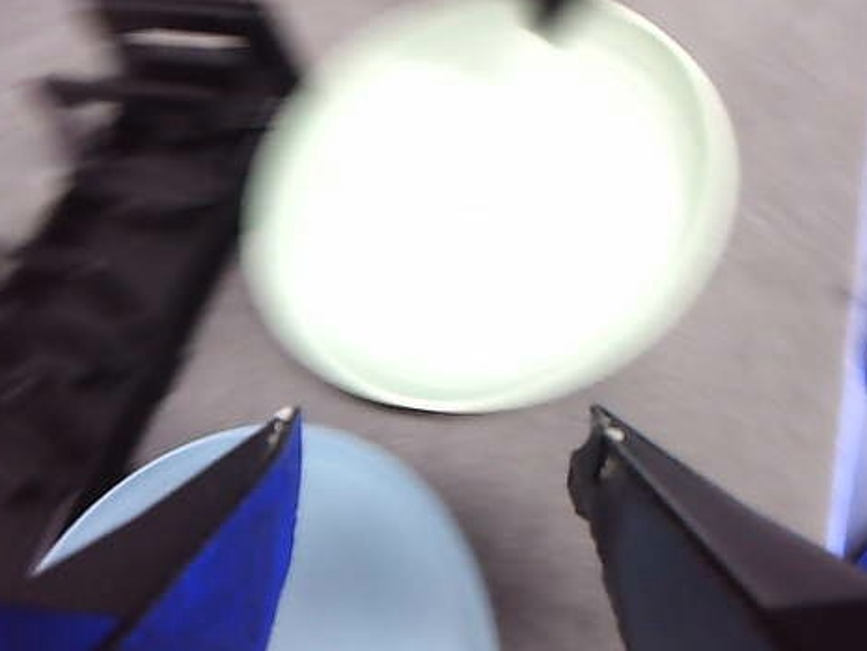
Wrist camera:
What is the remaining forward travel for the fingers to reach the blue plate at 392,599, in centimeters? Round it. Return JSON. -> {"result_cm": 15}
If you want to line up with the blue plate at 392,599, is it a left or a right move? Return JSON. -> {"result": "left"}
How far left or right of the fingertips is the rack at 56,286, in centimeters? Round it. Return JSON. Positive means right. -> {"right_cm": -19}
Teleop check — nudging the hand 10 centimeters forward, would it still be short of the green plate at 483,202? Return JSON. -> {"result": true}
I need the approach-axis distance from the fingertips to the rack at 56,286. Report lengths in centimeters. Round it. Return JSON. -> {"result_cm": 28}
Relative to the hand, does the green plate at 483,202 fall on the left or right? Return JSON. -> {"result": "right"}
